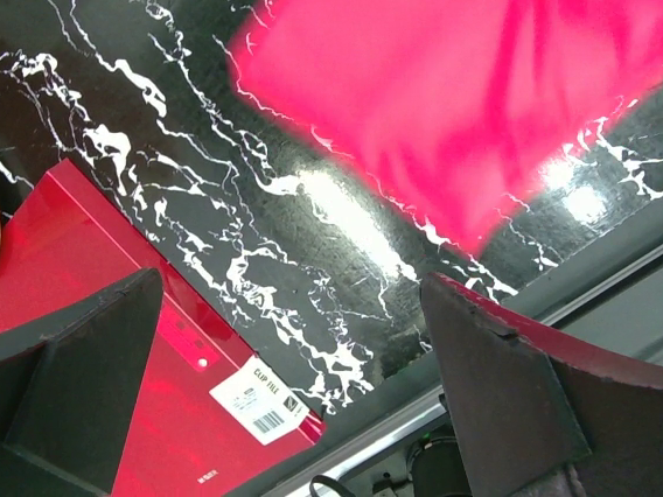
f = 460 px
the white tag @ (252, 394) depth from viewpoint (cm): 38.4
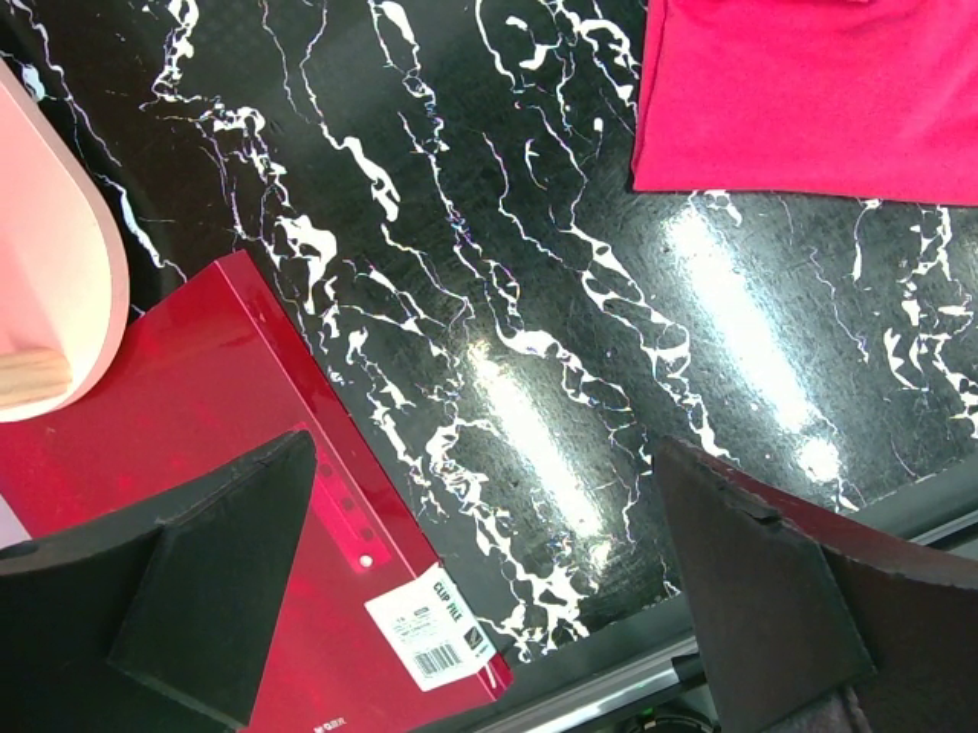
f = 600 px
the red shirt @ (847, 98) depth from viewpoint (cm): 27.9
